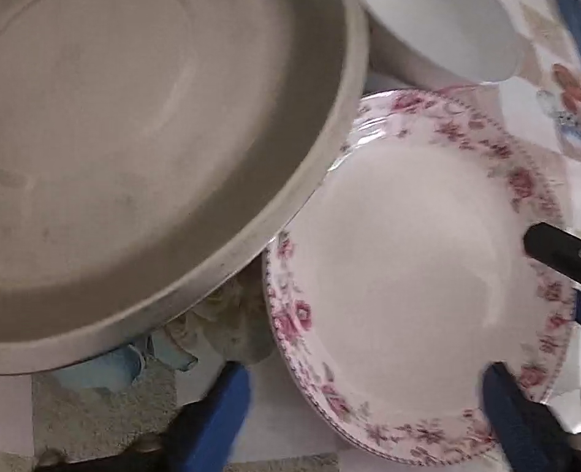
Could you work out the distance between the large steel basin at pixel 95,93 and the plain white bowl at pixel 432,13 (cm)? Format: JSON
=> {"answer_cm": 19.6}
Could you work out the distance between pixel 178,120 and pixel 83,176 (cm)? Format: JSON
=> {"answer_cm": 4.2}
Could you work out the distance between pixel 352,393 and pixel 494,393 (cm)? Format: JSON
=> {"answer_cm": 7.4}
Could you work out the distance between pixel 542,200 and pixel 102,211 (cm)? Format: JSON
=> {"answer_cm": 22.4}
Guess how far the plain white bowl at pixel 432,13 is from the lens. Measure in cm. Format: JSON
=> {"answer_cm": 19.6}
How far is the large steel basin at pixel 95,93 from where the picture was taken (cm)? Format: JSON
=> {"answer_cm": 13.1}
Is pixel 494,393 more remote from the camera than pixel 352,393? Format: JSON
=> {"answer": false}
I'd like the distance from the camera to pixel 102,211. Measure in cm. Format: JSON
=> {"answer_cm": 12.5}
